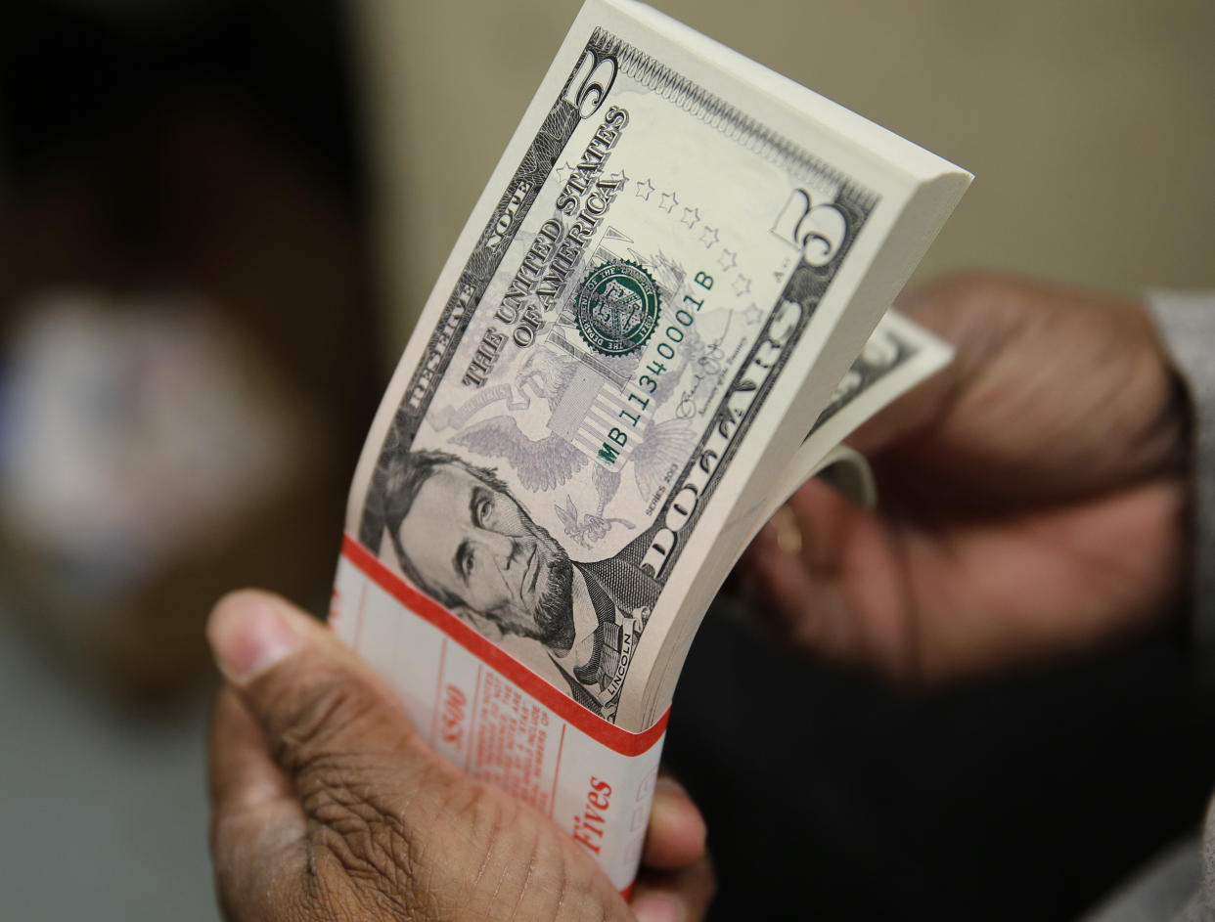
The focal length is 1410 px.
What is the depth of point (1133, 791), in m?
0.334
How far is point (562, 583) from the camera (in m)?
0.230
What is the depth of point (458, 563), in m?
0.238
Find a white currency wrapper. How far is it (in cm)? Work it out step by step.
Pixel: (502, 715)
Opposite edges: (335, 581), (643, 831)
Size in pixels = √((643 − 335)² + (831 − 581)²) = 397 px
True size ≈ 6.8 cm
Depth = focal length × true size / size in pixels = 1410 × 6.8 / 397 = 24.2 cm
